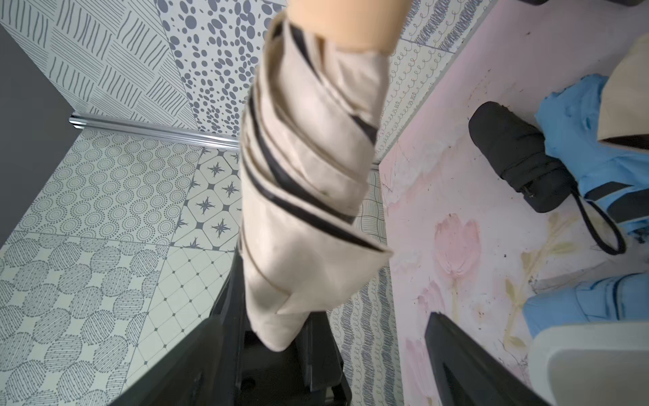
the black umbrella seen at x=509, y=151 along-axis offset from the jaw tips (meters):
0.22
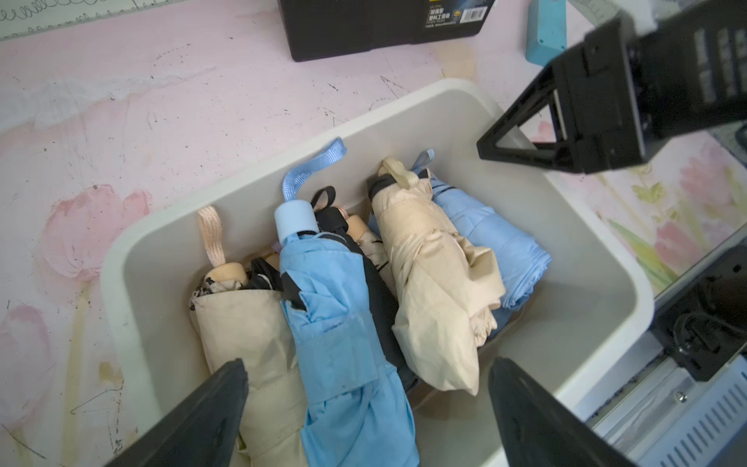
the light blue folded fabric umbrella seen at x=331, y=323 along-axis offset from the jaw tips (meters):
0.05
